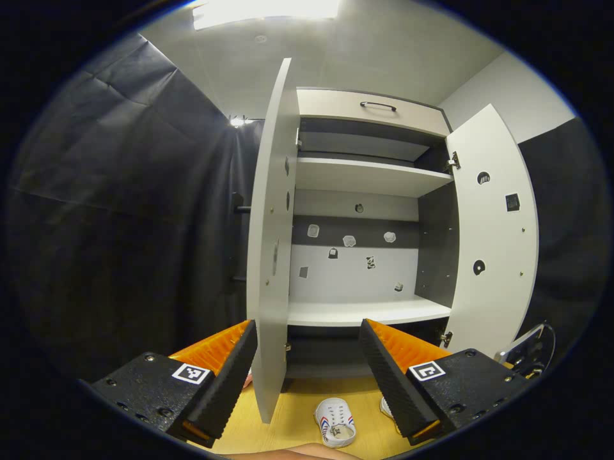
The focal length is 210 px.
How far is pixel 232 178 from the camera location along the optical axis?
3.331 feet

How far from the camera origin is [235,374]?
0.260 feet

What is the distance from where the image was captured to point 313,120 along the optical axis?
50.4cm

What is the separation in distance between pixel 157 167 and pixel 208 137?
1.357 feet

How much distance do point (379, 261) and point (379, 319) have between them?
29.4cm

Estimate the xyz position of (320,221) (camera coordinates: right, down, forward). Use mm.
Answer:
(47, -34, 696)

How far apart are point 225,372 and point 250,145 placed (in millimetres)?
1178

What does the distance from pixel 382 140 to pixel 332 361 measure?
0.79 metres

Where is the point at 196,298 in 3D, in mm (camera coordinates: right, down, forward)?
(-471, 331, 737)

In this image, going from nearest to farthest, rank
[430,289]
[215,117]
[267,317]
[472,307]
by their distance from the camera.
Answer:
[267,317], [472,307], [430,289], [215,117]

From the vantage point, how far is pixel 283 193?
30.4 cm

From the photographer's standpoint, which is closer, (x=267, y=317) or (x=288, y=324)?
(x=267, y=317)

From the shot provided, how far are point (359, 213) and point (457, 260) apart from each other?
1.236 feet

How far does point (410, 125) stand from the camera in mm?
468

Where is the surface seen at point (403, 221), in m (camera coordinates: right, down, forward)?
(0.355, -0.038, 0.690)

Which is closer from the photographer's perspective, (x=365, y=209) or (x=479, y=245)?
(x=479, y=245)

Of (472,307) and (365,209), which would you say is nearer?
(472,307)

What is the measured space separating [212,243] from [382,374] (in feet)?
3.07

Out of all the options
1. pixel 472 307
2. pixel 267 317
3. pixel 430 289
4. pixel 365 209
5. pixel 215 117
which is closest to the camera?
pixel 267 317

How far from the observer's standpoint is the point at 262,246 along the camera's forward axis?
0.20 m

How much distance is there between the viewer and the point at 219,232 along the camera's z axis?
3.057ft

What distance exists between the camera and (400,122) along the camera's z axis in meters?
0.47

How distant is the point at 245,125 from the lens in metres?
1.05
